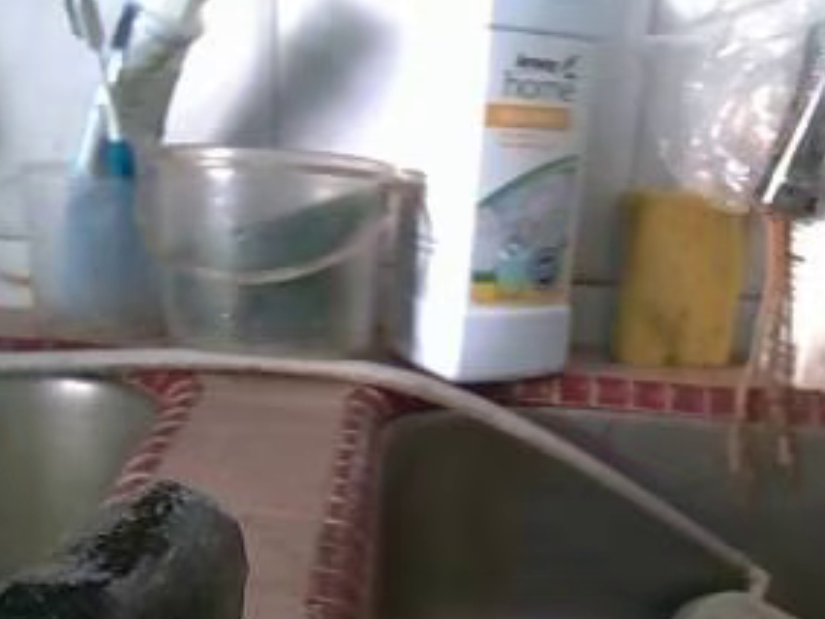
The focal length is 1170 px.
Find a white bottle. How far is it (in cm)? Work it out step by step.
Location: (506, 56)
Edges: (426, 117), (585, 137)
Size in pixels = √((585 − 426)² + (137 − 117)²) = 160 px
Real size ≈ 7.5 cm
Distance = focal length × real size ÷ size in pixels = 1170 × 7.5 ÷ 160 = 54.8 cm
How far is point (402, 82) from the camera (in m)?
0.607
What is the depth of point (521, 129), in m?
0.527
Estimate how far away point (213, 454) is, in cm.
44.2
